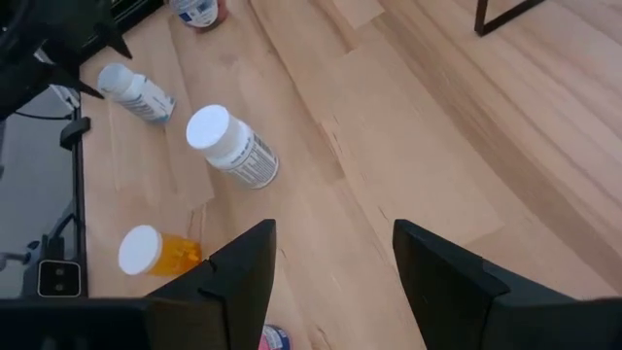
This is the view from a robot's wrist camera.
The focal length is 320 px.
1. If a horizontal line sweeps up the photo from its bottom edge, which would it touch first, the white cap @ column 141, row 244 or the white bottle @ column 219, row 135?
the white cap
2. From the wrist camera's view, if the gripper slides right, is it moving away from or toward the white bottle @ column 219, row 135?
away from
